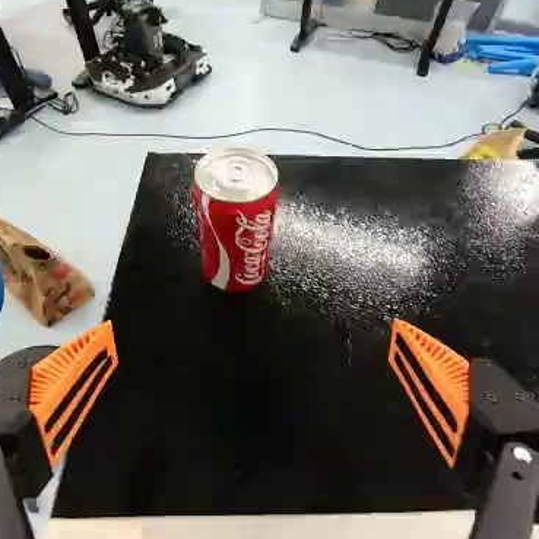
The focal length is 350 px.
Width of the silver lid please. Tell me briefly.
Approximately 0.054 m.
